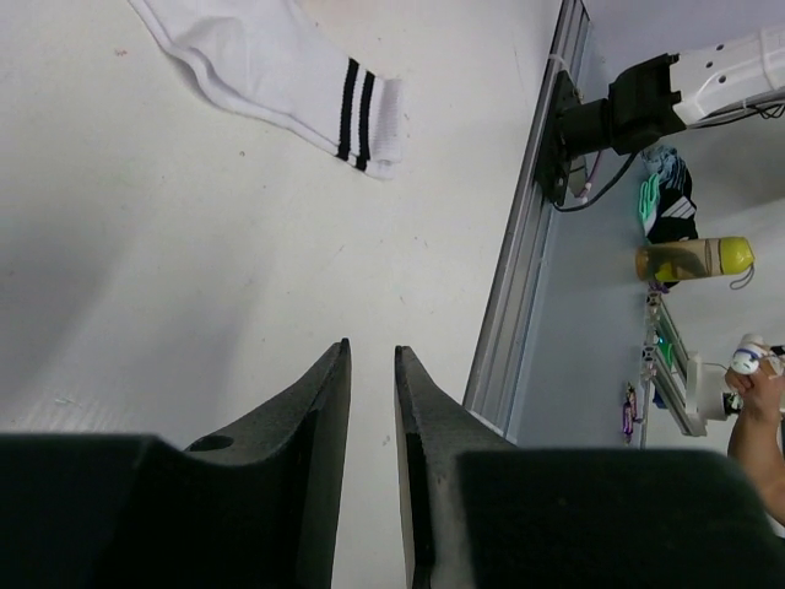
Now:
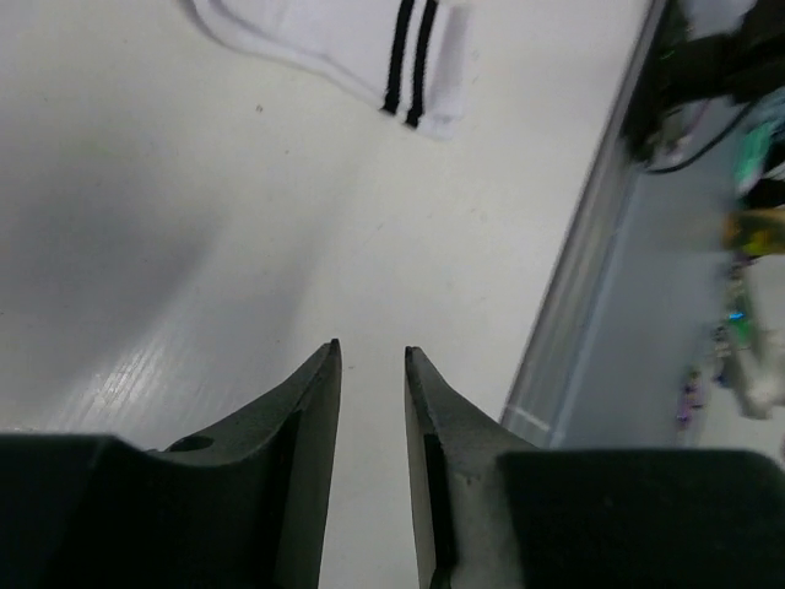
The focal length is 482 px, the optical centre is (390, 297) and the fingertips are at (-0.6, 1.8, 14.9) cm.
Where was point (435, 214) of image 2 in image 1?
[385, 240]
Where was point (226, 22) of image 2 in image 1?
[217, 88]
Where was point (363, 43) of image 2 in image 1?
[319, 105]
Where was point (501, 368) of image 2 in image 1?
[453, 376]
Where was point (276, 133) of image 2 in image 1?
[256, 172]
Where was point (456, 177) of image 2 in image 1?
[400, 210]
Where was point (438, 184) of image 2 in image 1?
[385, 215]
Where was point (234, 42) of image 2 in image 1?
[224, 103]
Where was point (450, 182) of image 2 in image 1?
[395, 214]
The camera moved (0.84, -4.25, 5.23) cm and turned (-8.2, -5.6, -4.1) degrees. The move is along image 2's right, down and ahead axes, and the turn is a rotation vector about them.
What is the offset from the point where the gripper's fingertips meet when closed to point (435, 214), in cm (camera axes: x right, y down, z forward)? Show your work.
Match in image 1: (385, 240)
Lens distortion: small
Without the rotation = (385, 240) rotated by (8.2, 5.6, 4.1) degrees = (440, 169)
Disparity in y = 169 − 214 = -45 px
Pixels from centre = 169 − 297 = -128 px
Depth = (focal length × move down − pixels from centre × move ahead) ÷ disparity = (482 × (-4.25) − (-128) × 5.23) ÷ (-45) = (-2048.5 − (-669.44)) ÷ (-45) = -1379.06 ÷ (-45) = 30.6 cm
Right of the camera = (x − centre x) × depth ÷ focal length = (435 − 390) × 30.6 ÷ 482 = 2.9 cm
Down from the camera = (y − centre y) × depth ÷ focal length = (214 − 297) × 30.6 ÷ 482 = -5.3 cm
Offset = (right, down, depth) − fingertips = (2.9, -5.3, 30.6) − (-0.6, 1.8, 14.9) = (3.5, -7.1, 15.7) cm
Would the fingertips close on that exact spot? no
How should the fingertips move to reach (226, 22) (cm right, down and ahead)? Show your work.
Match in image 1: (217, 88)
Lens distortion: small
Without the rotation = (217, 88) rotated by (8.2, 5.6, 4.1) degrees = (276, -3)
Disparity in x = 276 − 226 = 50 px
Pixels from centre = 276 − 390 = -114 px
Depth = (focal length × move right − pixels from centre × move ahead) ÷ disparity = (482 × 0.84 − (-114) × 5.23) ÷ 50 = (404.88 − (-596.22)) ÷ 50 = 1001.1 ÷ 50 = 20.0 cm
Right of the camera ≈ -6.9 cm
Down from the camera ≈ -11.6 cm
Offset = (right, down, depth) − fingertips = (-6.9, -11.6, 20.0) − (-0.6, 1.8, 14.9) = (-6.3, -13.4, 5.1) cm
Would the fingertips close on that exact spot? no
